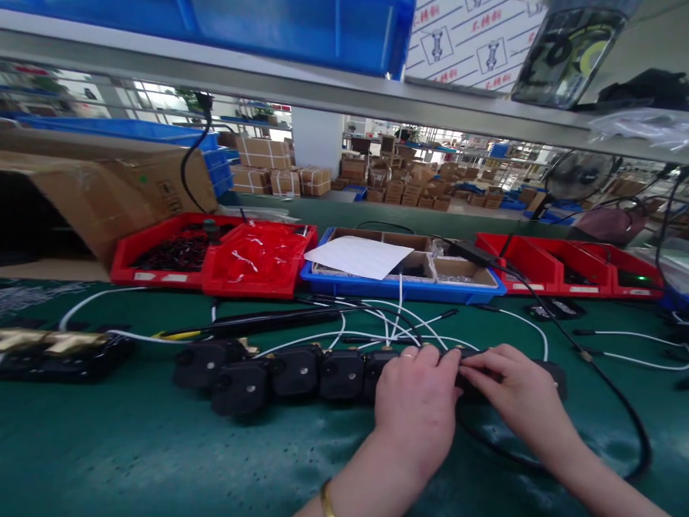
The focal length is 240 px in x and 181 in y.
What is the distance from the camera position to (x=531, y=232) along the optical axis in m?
1.317

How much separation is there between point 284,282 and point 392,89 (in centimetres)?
43.0

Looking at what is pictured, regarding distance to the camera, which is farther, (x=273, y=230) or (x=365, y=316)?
(x=273, y=230)

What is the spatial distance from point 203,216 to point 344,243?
0.357 m

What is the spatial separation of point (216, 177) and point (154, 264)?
2.131 ft

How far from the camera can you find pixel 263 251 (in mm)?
542

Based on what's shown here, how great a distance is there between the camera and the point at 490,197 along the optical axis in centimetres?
339.7

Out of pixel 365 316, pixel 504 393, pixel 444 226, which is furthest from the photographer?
pixel 444 226

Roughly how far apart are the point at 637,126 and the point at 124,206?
2.768ft

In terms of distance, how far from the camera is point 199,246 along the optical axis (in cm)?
59.0

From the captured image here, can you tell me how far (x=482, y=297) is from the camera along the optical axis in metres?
0.490

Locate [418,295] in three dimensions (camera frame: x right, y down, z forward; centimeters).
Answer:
(15.7, 10.2, 48.9)

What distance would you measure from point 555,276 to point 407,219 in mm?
619

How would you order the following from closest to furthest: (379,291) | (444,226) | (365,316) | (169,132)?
(365,316) < (379,291) < (444,226) < (169,132)

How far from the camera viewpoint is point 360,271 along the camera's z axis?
49.6 centimetres

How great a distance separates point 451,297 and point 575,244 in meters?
0.529

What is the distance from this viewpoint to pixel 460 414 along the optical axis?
0.313 metres

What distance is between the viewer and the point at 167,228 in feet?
2.042

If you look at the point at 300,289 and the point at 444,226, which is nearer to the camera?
the point at 300,289

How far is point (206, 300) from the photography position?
0.527 m

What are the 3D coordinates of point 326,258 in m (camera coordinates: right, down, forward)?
(-0.033, 0.000, 0.546)

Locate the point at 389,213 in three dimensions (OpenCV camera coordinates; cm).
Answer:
(21.4, -28.2, 110.4)

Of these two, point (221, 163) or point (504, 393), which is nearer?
point (504, 393)
